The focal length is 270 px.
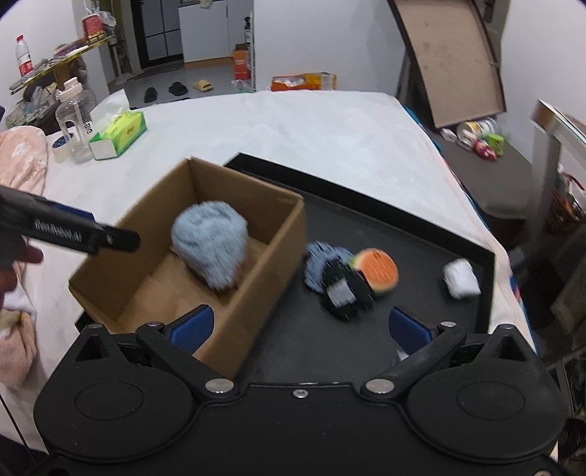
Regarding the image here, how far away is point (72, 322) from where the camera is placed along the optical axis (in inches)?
10.18

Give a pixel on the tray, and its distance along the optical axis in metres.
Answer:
(402,234), 0.364 metres

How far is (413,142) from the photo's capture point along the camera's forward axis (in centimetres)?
52.5

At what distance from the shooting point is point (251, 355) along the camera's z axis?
0.863ft

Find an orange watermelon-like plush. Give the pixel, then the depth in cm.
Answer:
[379,270], 29.0 cm

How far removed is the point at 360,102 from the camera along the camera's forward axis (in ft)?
2.116

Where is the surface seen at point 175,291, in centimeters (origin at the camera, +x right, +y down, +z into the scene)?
(-14.6, 5.9, 29.2)

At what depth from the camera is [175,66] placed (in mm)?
2343

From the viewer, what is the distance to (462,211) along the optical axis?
0.396 metres

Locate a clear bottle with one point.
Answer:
(75, 121)

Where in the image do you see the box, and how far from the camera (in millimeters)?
(271,256), 225 millimeters

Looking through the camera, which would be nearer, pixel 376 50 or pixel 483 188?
pixel 483 188

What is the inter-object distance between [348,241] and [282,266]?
0.128 m

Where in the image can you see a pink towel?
(21, 157)

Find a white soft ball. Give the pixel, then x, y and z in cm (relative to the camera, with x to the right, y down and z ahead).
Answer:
(460, 277), at (19.4, 4.4, 28.9)

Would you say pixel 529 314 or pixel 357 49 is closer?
pixel 529 314

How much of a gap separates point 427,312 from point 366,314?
0.078 metres

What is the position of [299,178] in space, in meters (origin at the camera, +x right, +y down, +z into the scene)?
(-0.002, -0.092, 0.397)

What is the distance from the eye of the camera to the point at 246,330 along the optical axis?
8.74 inches

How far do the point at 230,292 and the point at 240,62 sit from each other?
218.9cm

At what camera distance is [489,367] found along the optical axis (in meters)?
0.054

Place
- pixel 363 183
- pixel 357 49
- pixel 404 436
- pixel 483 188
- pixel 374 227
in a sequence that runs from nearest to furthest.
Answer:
pixel 404 436
pixel 374 227
pixel 363 183
pixel 483 188
pixel 357 49

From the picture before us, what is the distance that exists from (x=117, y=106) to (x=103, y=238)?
0.563 metres
